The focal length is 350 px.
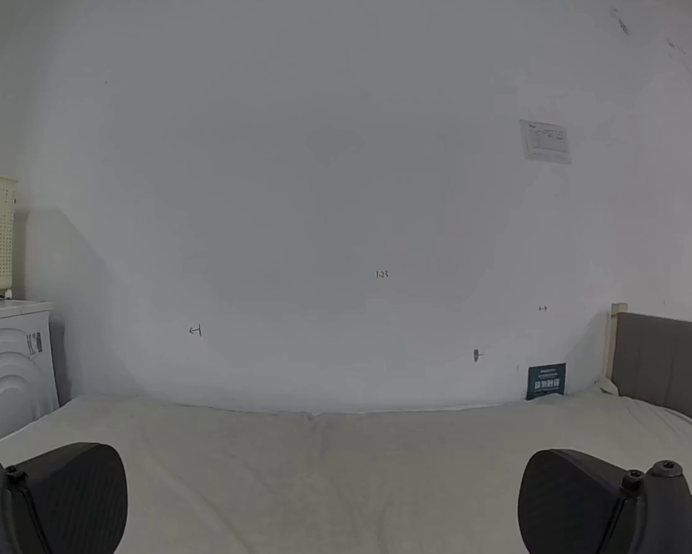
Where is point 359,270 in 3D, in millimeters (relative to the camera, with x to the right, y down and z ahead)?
(45, -20, 1154)

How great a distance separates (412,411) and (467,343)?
11.69 inches

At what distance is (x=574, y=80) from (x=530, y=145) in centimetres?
46.0

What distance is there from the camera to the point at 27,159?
1.116 meters

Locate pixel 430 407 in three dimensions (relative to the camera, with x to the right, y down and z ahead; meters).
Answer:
(0.296, 0.455, 1.158)

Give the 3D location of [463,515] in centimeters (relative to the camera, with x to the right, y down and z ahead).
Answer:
(22.6, 44.6, 54.3)

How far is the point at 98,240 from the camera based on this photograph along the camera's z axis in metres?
1.132

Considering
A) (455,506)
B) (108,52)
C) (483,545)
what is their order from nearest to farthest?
(483,545) → (455,506) → (108,52)

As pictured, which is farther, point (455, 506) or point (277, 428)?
point (277, 428)

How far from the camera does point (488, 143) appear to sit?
3.826 feet

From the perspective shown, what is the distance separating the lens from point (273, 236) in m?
1.147

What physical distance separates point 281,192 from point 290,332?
47.1 centimetres

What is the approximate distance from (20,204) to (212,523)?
5.193ft

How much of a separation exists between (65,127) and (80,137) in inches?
5.14

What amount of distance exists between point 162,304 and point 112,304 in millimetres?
230

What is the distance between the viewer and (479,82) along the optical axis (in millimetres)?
1163

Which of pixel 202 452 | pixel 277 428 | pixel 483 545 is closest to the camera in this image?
pixel 483 545

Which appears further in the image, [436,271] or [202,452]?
[436,271]

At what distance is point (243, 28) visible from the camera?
1.131 m

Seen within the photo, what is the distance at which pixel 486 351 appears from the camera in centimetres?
116.7

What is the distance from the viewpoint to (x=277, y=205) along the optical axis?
1.147 meters

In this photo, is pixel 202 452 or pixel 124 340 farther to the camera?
pixel 124 340

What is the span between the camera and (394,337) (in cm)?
115.6
